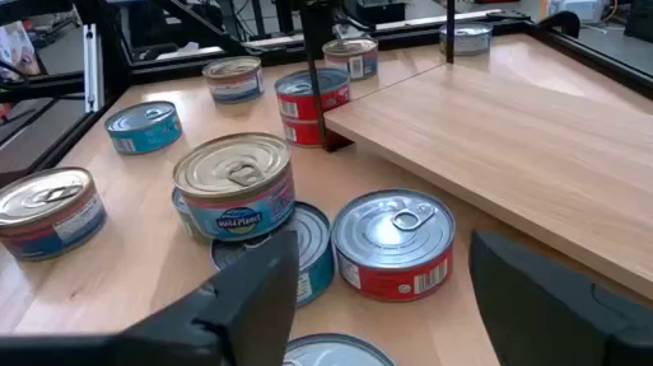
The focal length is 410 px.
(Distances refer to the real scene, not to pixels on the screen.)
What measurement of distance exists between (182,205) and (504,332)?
0.307 meters

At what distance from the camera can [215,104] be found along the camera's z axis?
0.700m

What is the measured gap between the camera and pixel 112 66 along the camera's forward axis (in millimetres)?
837

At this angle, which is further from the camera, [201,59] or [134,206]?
[201,59]

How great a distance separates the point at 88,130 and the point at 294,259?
70.5 cm

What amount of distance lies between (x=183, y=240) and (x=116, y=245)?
0.068 m

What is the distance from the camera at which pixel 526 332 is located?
8.0 centimetres

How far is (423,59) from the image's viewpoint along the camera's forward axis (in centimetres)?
71.8

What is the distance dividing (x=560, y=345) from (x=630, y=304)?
13 millimetres

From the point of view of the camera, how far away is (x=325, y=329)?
27.0cm

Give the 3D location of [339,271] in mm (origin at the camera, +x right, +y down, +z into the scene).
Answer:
(10, 64, 303)

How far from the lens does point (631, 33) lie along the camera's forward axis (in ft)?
10.000

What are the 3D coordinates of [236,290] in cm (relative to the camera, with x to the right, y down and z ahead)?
(-1.5, 1.8, 7.2)

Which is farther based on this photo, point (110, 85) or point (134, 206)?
point (110, 85)

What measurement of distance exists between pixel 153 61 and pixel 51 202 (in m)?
0.620

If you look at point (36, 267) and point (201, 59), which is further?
point (201, 59)

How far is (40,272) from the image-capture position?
1.240 feet

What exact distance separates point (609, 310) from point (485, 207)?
0.789 ft

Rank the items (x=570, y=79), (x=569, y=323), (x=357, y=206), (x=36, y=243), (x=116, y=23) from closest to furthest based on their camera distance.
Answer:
1. (x=569, y=323)
2. (x=357, y=206)
3. (x=36, y=243)
4. (x=570, y=79)
5. (x=116, y=23)

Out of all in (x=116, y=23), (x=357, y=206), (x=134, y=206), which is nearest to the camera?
(x=357, y=206)

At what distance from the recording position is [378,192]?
0.327m

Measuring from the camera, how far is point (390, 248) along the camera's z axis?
0.913 feet

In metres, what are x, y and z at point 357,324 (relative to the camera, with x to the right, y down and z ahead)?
(0.020, 0.092, 0.269)
